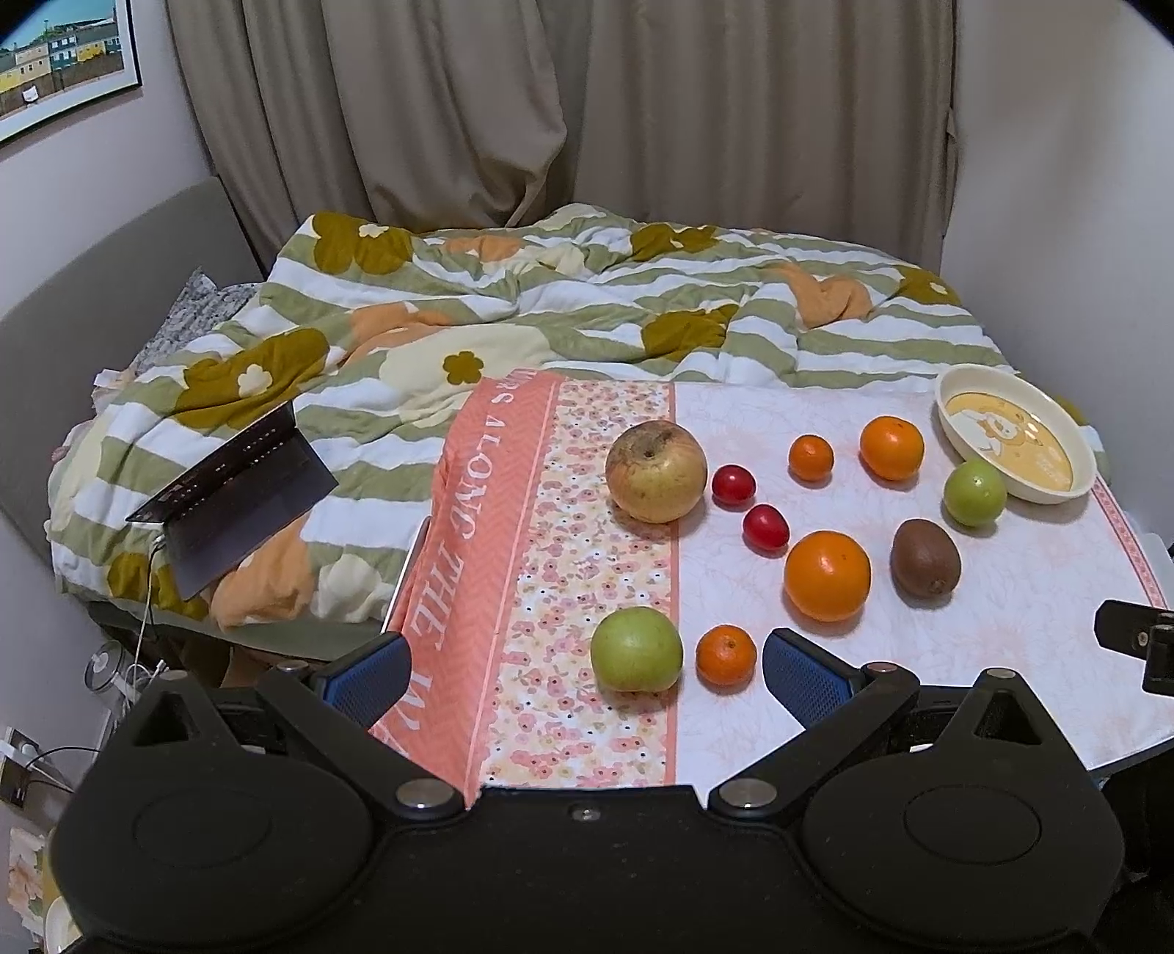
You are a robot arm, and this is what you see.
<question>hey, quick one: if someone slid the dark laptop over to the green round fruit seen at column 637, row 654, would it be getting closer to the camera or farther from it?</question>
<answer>closer</answer>
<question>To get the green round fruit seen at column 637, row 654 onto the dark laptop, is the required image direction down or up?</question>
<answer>up</answer>
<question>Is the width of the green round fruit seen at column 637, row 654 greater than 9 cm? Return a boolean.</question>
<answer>False</answer>
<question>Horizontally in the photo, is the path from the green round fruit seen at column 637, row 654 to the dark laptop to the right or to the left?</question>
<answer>left</answer>
